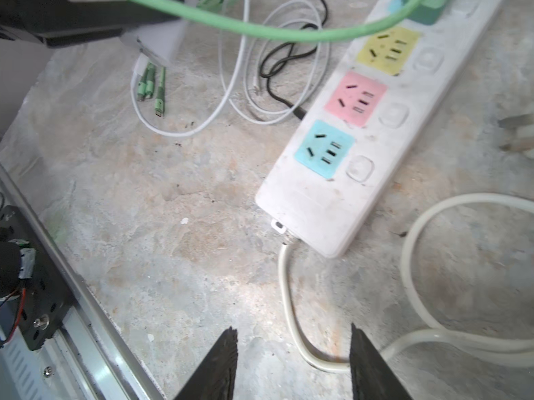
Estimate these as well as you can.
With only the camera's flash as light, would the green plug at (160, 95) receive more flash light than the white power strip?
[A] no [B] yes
A
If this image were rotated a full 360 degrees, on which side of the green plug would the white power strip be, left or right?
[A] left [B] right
B
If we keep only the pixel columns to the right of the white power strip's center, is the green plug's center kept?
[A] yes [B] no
B
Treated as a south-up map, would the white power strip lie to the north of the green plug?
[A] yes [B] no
A
